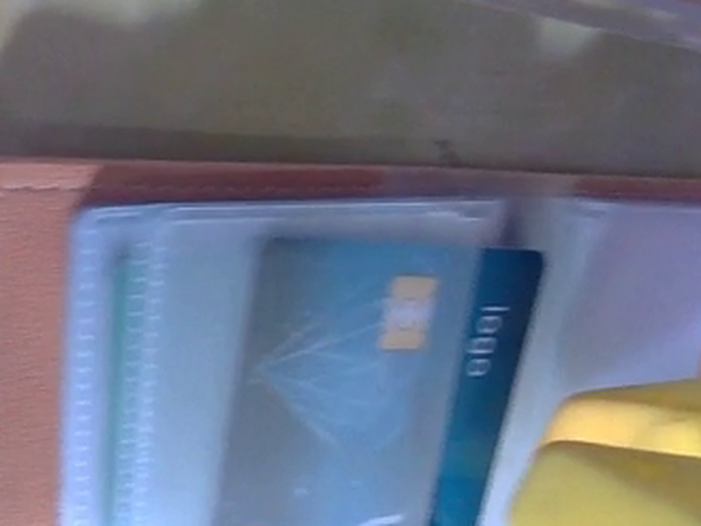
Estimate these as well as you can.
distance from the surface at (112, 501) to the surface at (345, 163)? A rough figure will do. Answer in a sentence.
The 3D distance between the surface at (112, 501) and the surface at (345, 163) comes to 6cm.

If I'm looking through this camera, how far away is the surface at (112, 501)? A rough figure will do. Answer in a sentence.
The surface at (112, 501) sits 10cm from the camera.

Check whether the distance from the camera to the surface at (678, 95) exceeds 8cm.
yes

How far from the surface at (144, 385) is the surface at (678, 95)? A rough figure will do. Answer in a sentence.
A string stretched from the surface at (678, 95) to the surface at (144, 385) would measure 12cm.

